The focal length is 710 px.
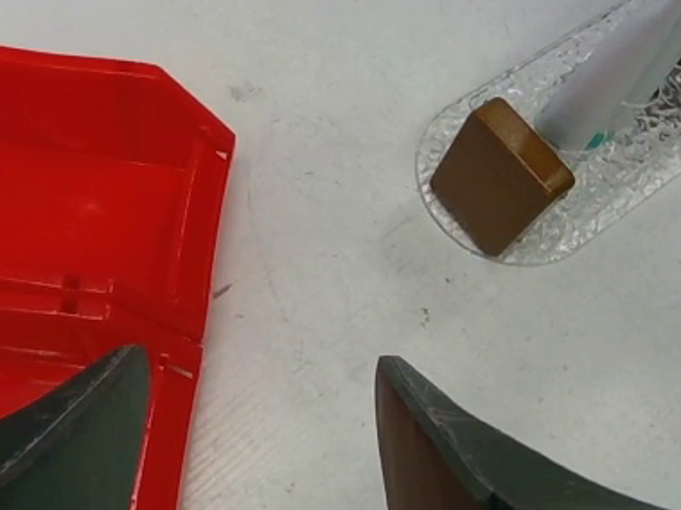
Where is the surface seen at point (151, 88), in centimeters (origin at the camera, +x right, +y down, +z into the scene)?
(-9.1, -8.0, 33.8)

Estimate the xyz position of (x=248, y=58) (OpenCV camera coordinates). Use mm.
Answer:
(-58, -122, 443)

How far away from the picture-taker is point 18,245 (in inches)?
14.38

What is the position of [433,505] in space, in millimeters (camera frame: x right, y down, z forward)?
(12, 33, 92)

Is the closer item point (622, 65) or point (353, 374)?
point (622, 65)

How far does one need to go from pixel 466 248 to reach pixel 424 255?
0.025 m

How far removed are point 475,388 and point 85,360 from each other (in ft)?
0.668

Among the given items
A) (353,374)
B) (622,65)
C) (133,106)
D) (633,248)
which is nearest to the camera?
(622,65)

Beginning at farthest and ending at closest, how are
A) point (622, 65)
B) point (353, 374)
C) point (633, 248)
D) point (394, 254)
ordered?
point (633, 248)
point (394, 254)
point (353, 374)
point (622, 65)

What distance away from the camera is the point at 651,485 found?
1.249ft

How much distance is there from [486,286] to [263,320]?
0.129m

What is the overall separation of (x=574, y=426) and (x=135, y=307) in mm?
241

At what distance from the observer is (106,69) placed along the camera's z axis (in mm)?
331

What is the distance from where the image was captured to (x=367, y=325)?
15.27 inches

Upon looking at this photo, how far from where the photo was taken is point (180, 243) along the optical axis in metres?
0.338

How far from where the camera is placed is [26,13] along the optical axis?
1.404 ft

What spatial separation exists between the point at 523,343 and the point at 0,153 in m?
0.310

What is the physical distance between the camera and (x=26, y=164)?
0.384 m

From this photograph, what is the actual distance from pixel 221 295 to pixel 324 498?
11.9 centimetres

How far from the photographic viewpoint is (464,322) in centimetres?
39.9

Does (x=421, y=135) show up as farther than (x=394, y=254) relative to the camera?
Yes

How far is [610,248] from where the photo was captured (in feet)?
1.423

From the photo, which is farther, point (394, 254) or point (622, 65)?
point (394, 254)
